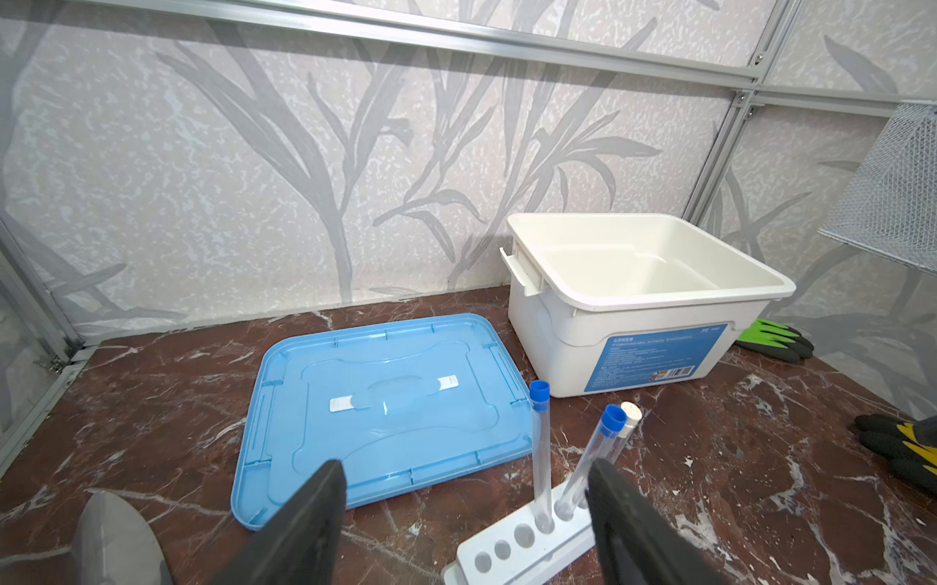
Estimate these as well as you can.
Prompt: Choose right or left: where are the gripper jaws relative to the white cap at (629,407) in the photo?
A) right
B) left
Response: B)

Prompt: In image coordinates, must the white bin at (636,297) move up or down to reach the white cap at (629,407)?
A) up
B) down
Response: B)

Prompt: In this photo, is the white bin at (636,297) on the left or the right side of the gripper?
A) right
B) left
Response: A)

